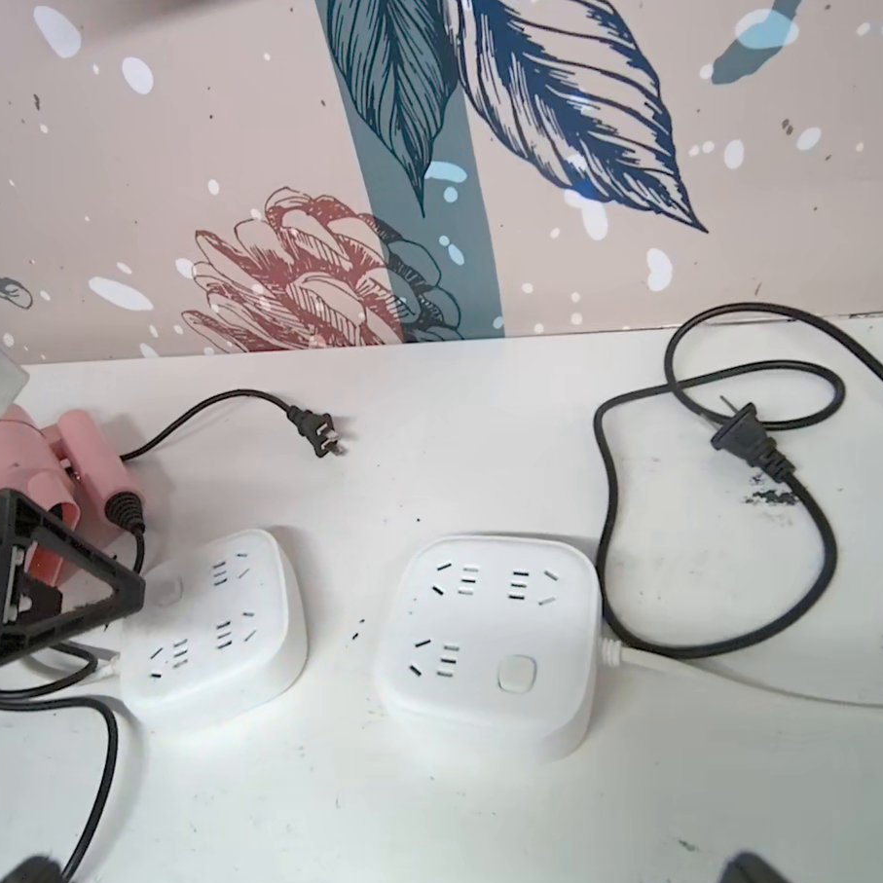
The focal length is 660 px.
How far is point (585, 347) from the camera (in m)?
0.457
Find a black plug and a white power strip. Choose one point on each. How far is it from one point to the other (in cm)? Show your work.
Black plug: at (743, 438), depth: about 35.0 cm
White power strip: at (211, 657), depth: about 33.8 cm
Difference in the image plane: about 30.0 cm
Depth difference = 35.0 - 33.8 = 1.2 cm
Straight-line distance = sqrt(difference in the image plane^2 + depth difference^2) = sqrt(30.0^2 + 1.2^2) = 30.0 cm
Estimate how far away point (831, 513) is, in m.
0.325
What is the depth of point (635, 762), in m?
0.278
